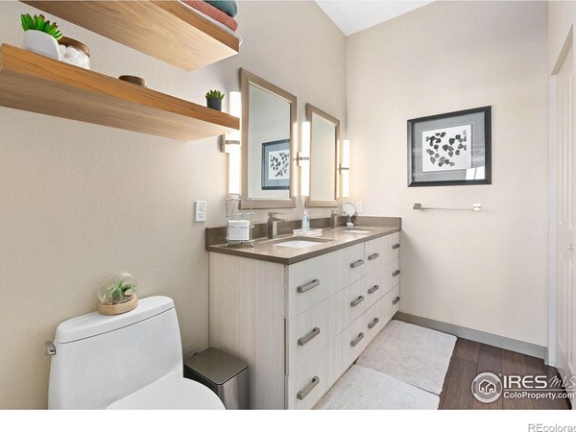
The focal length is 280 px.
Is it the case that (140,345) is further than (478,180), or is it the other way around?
(478,180)

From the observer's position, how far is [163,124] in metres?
1.18

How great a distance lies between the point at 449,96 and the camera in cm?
240

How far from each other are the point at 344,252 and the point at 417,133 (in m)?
1.52

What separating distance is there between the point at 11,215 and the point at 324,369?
4.97 feet

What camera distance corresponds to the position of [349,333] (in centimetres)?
177

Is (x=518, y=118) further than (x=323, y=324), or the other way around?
(x=518, y=118)

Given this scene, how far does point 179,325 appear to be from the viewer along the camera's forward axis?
1.40 meters

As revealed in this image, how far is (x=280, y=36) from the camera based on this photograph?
210 cm

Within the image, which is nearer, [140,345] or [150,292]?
[140,345]

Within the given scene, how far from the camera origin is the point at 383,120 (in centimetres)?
272

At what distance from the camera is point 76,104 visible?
3.06 feet

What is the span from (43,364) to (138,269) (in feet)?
1.50

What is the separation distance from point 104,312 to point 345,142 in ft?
8.16

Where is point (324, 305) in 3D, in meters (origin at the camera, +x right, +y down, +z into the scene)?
(0.19, 0.48, 1.50)

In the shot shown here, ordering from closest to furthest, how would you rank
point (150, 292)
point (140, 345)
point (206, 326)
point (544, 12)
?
point (140, 345)
point (150, 292)
point (206, 326)
point (544, 12)

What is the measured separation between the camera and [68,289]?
1087 millimetres

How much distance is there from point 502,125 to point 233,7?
2.10 metres

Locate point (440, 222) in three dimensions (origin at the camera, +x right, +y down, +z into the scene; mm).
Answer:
(1302, 54, 2452)

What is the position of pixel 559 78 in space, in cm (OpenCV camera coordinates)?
(176, -89, 187)

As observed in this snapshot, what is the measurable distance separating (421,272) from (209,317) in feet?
6.25

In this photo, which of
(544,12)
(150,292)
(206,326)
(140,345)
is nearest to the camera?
(140,345)

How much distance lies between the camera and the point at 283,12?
2123 mm
